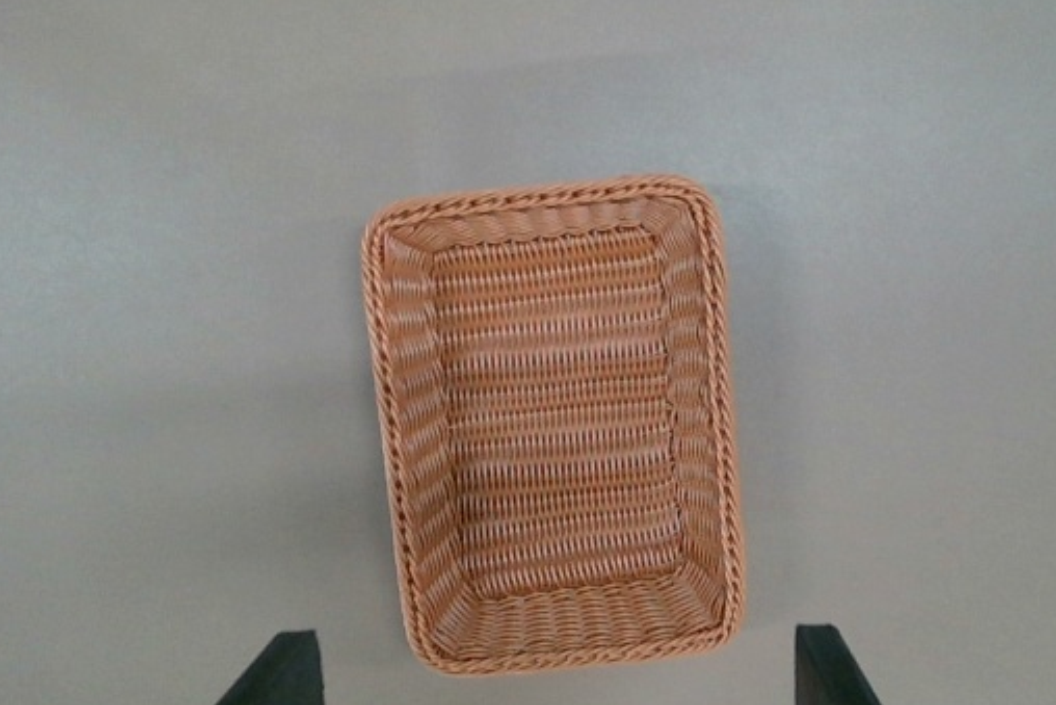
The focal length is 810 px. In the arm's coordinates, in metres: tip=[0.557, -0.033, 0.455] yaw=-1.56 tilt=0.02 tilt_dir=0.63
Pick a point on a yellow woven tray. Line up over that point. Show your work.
Yellow woven tray: at (549, 323)
Going straight down, the gripper lands at: (599, 368)
Gap right in the image ≈ -0.037 m
Gap up in the image ≈ 0.035 m
Image right, in the arm's axes = (cos(yaw), sin(yaw)) = (cos(-1.56), sin(-1.56)) = (0.011, -1.000)
Image up, in the arm's axes = (-sin(yaw), cos(yaw)) = (1.000, 0.011)
Move = gap right · image right + gap up · image up = -0.037 · (0.011, -1.000) + 0.035 · (1.000, 0.011) = (0.035, 0.037) m
Target = tip + move = (0.557, -0.033) + (0.035, 0.037) = (0.592, 0.004) m
Length of the move = √(0.035² + 0.037²) = 0.051 m
Lined up already (within 0.02 m)? 0.051 ≥ 0.02, so no
